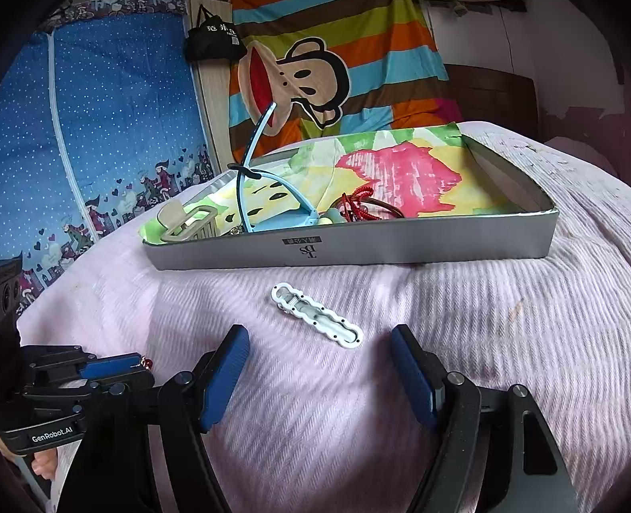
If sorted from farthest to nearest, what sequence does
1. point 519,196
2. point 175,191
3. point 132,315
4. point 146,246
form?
point 175,191 → point 146,246 → point 132,315 → point 519,196

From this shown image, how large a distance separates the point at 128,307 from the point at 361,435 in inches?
8.30

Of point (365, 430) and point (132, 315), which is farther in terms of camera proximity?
point (132, 315)

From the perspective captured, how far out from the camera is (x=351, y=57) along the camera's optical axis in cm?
110.3

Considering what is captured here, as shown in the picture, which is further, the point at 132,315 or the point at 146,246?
the point at 146,246

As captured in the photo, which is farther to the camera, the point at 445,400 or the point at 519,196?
the point at 519,196

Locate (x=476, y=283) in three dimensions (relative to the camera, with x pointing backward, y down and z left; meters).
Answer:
(-0.105, 0.013, -0.082)

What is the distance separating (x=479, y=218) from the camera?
0.106 meters

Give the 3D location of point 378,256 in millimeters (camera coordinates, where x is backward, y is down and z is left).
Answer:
(-141, 0, -37)

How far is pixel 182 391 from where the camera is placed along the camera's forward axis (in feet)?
0.210

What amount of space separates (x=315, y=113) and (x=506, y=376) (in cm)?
143.1

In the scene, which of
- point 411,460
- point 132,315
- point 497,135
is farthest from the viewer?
point 497,135

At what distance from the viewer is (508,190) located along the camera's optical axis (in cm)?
16.4

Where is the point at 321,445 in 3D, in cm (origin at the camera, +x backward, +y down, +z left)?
(-7.1, 6.9, -0.2)

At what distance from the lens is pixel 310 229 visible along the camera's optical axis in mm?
137

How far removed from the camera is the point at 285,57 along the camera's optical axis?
45.71 inches

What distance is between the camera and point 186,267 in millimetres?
196

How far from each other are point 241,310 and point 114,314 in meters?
0.139

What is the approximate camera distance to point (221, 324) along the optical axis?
13.7 centimetres

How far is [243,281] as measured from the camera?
160mm

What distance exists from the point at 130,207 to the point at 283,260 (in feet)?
3.107

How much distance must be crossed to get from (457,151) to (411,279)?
0.233m

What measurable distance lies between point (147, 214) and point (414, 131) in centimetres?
40.8
